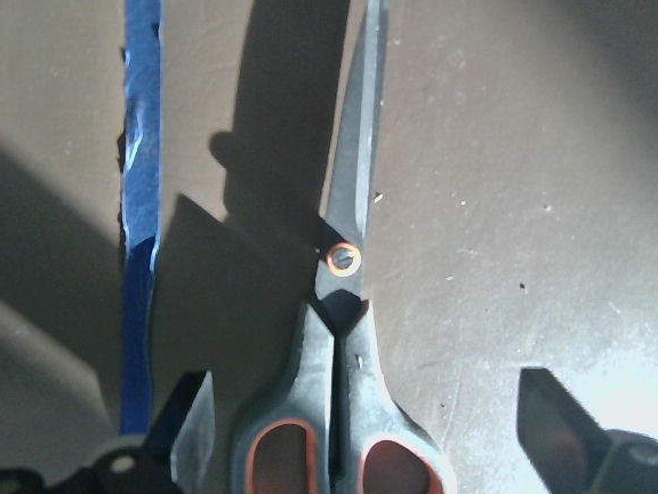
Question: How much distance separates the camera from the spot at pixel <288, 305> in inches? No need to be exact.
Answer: 7 inches

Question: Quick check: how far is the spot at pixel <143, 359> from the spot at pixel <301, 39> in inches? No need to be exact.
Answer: 4 inches

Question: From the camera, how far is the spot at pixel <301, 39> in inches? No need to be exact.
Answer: 6 inches

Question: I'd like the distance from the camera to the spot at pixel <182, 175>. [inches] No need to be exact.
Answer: 6 inches

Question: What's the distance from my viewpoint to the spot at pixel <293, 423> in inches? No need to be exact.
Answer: 7 inches

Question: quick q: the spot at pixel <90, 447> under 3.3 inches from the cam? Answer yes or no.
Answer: no

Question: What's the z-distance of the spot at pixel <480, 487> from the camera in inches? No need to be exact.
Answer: 8 inches

